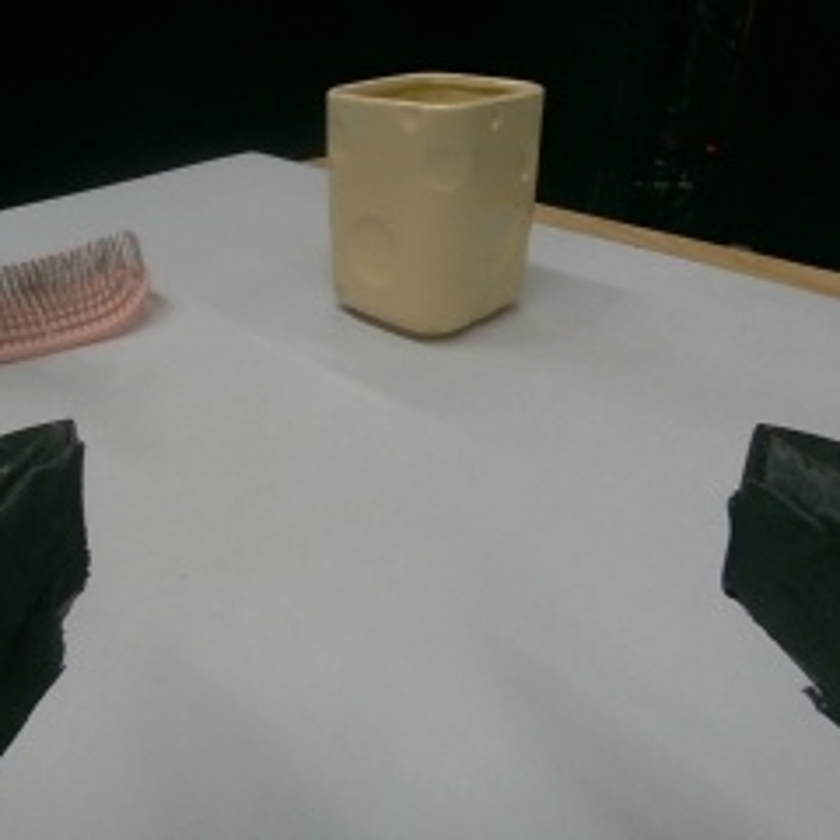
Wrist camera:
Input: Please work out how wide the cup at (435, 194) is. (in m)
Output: 0.096 m
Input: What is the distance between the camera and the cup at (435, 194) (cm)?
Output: 32.9 cm
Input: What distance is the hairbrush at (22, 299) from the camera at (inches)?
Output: 15.9 in
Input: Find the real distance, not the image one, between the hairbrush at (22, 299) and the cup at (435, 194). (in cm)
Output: 22.4 cm
